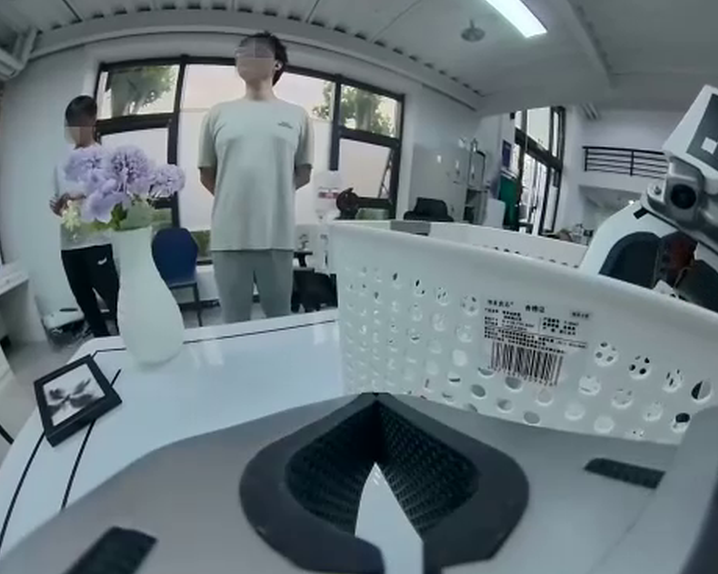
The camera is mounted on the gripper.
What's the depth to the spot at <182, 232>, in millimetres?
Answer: 1786 mm
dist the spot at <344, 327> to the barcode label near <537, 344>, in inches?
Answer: 6 in
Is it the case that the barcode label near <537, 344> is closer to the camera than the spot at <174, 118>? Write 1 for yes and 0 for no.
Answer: 1
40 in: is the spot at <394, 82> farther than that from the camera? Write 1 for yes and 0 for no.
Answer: 1
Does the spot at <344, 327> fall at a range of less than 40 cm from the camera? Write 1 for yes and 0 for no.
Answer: 1
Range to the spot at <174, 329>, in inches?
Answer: 12 in
